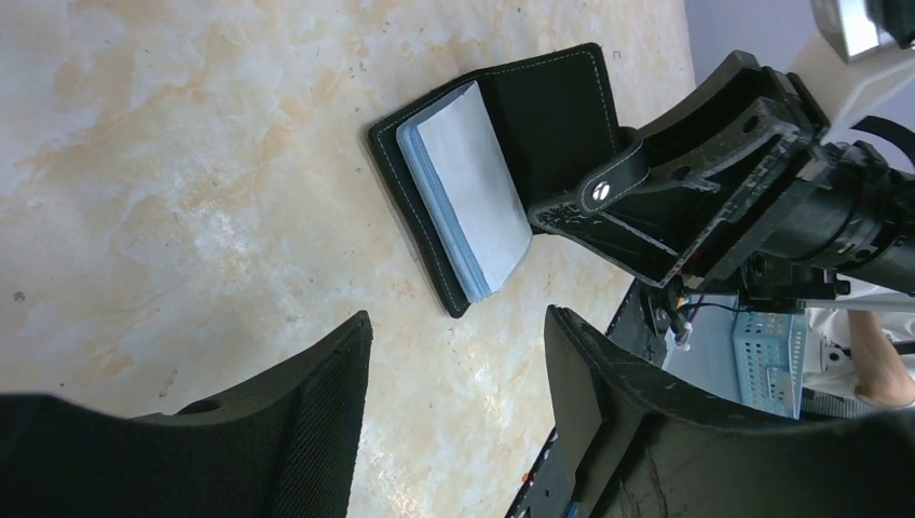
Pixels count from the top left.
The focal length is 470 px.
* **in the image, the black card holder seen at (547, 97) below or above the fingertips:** above
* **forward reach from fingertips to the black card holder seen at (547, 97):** 13 centimeters
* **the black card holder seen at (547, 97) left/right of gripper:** right
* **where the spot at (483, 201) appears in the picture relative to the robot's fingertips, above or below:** above
